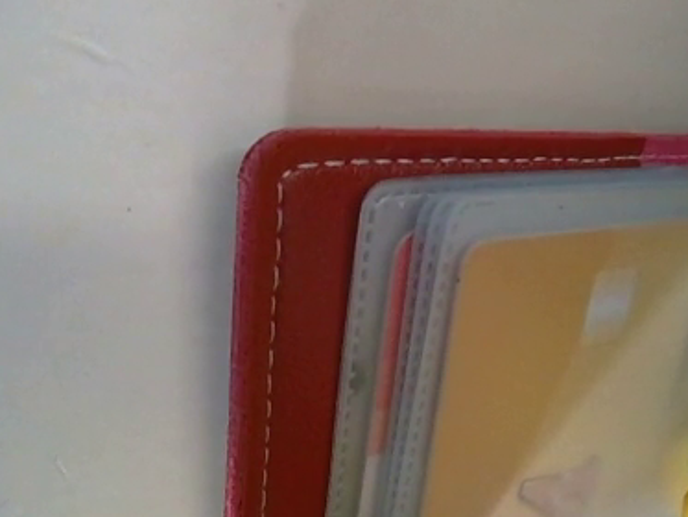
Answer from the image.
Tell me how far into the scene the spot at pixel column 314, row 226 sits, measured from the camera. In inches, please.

Depth: 2.8 inches.

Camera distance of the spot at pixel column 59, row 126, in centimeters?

Roughly 6.2 centimeters from the viewpoint.

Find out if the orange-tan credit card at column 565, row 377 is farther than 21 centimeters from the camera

no

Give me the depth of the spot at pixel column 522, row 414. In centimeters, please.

The spot at pixel column 522, row 414 sits about 9.1 centimeters away.

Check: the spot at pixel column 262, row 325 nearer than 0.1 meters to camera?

yes

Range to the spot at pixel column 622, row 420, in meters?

It's roughly 0.104 meters from the lens.

